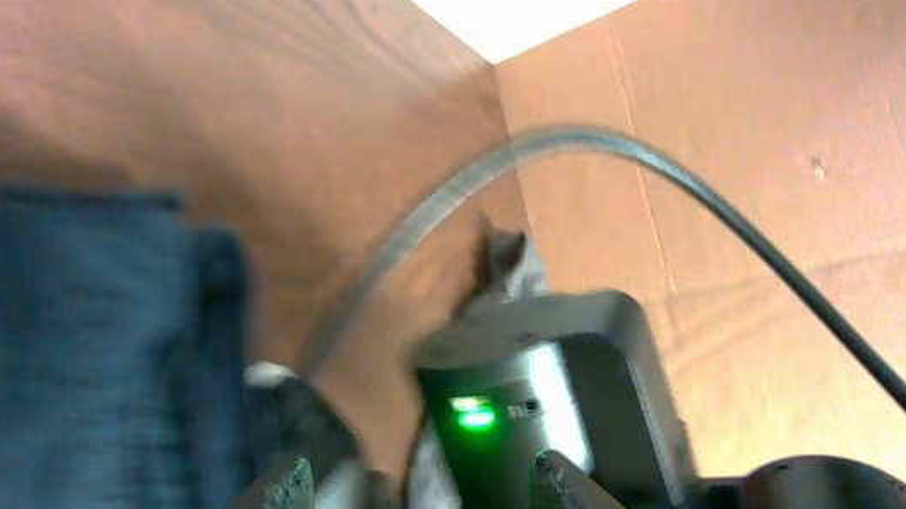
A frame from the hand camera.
Q: State the lateral offset of the navy cloth near 62,451 with respect to the gripper tips.
A: left: 149 millimeters
Q: how much further does the gripper need to advance to be level with the navy cloth near 62,451
A: about 104 millimeters
